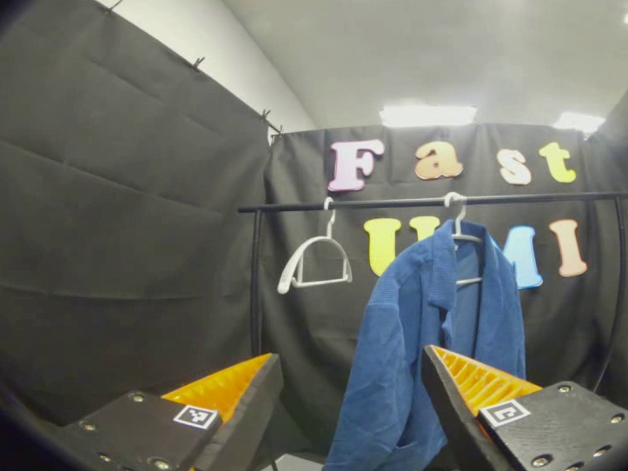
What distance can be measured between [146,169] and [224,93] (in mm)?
730

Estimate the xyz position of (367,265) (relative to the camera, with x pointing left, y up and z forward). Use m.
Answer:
(-0.223, -0.145, 1.143)

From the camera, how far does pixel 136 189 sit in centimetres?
81.3

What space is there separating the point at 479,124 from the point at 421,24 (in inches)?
44.84

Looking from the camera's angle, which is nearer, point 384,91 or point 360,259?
point 360,259

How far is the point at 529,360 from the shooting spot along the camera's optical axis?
0.70 m

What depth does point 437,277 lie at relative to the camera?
1.412 ft

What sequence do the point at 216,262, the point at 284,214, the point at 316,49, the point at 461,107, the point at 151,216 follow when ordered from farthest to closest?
the point at 461,107 > the point at 316,49 > the point at 284,214 > the point at 216,262 > the point at 151,216

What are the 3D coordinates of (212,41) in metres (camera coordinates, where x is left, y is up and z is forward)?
(0.716, 1.399, 1.297)

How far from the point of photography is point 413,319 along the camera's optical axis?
17.29 inches

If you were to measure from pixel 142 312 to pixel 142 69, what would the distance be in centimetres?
104.4

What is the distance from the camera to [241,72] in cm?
161.7

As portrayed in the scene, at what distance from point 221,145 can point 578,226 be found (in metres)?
1.68

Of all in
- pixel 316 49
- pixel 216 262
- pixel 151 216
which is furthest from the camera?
pixel 316 49

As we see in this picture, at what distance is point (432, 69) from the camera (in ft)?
6.06

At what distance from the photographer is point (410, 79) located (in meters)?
2.07

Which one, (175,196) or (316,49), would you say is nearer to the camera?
(175,196)

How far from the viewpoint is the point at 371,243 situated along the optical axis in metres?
1.17

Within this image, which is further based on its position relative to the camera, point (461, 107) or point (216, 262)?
point (461, 107)

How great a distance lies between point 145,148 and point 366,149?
42.14 inches

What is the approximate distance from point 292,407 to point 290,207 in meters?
1.06

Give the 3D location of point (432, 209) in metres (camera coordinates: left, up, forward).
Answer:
(-0.506, 0.119, 1.111)

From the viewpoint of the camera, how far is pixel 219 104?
1.22 m
